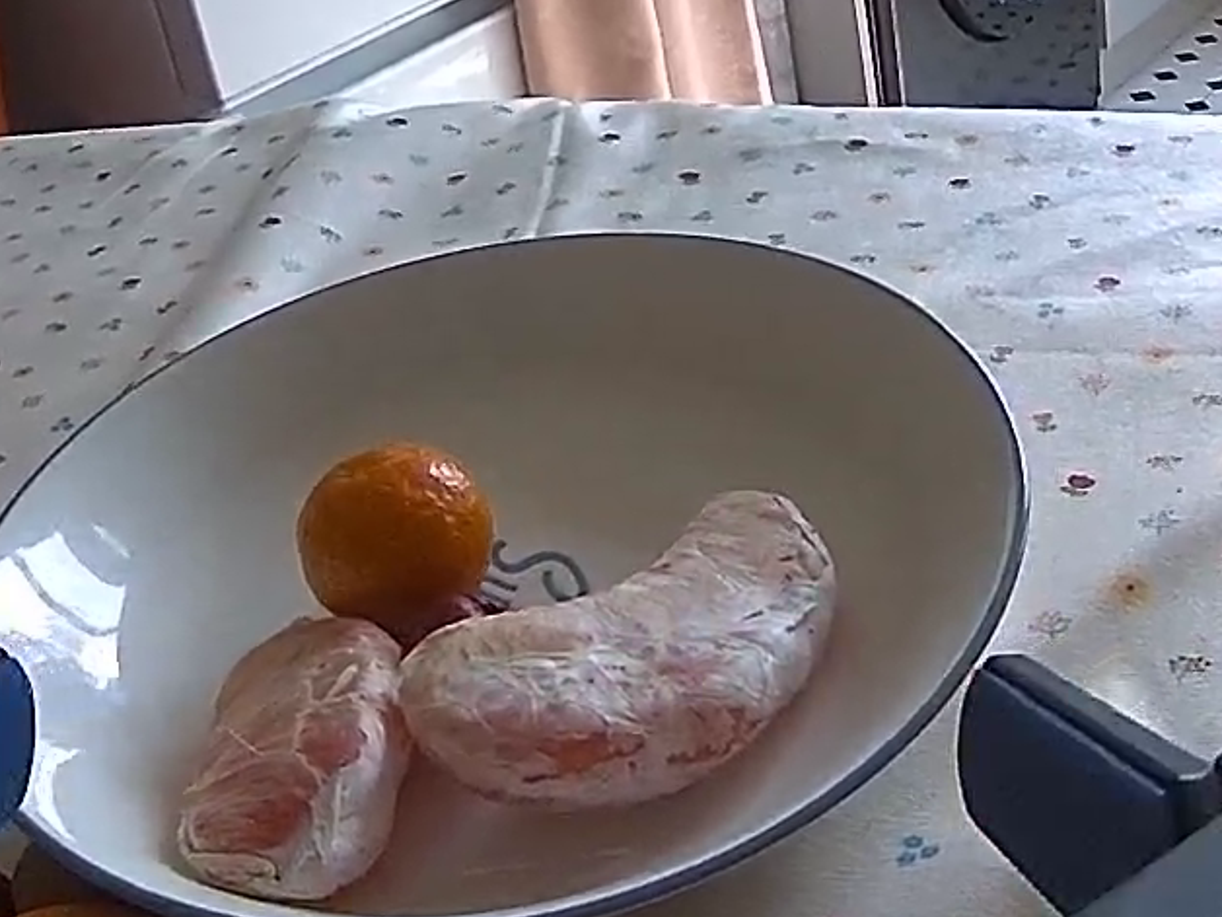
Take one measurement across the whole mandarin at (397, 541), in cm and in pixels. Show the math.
Physical size ≈ 3.8 cm
Opposite edges: (310, 588), (485, 495)
Size in pixels = √((485 - 310)² + (588 - 495)²) = 198 px
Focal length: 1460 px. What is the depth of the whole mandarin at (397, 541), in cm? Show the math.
Distance from the camera = focal length · physical size / size in pixels = 1460 · 3.8 / 198 = 28.0 cm
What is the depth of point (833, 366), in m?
0.301
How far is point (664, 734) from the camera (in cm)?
22.1
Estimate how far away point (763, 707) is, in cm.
22.9
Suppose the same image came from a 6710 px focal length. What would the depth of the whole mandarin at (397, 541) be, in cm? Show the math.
Distance from the camera = focal length · physical size / size in pixels = 6710 · 3.8 / 198 = 128.8 cm
